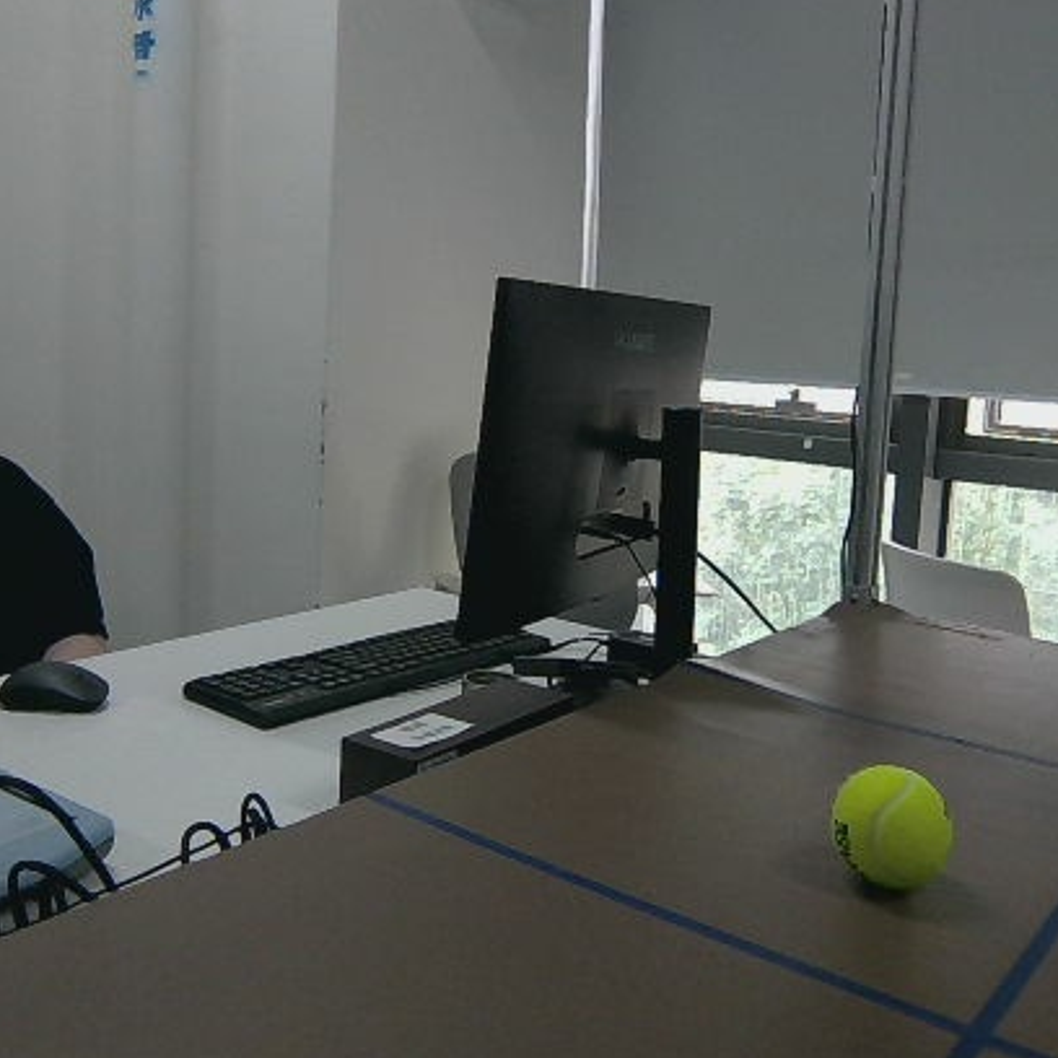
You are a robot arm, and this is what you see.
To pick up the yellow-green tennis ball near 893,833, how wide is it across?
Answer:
66 millimetres
